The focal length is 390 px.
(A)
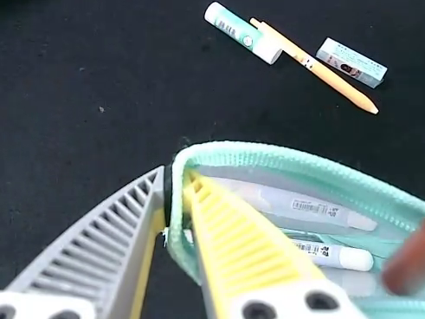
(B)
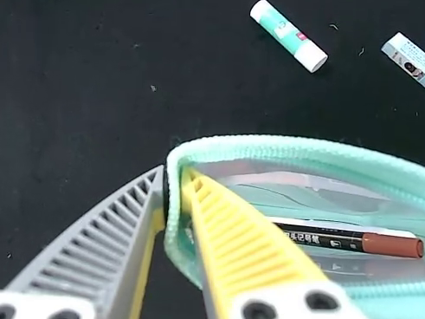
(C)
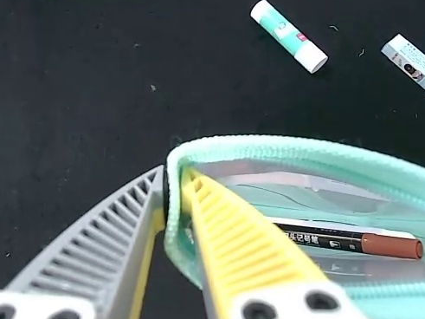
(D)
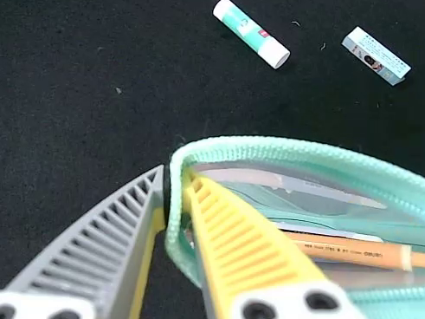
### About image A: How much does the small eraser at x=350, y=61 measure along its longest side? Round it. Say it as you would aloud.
Five centimetres

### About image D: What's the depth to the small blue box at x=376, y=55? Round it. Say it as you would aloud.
Twenty-nine centimetres

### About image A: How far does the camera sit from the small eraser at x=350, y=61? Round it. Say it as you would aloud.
Thirty centimetres

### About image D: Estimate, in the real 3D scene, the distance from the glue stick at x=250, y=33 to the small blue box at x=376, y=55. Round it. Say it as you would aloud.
Nine centimetres

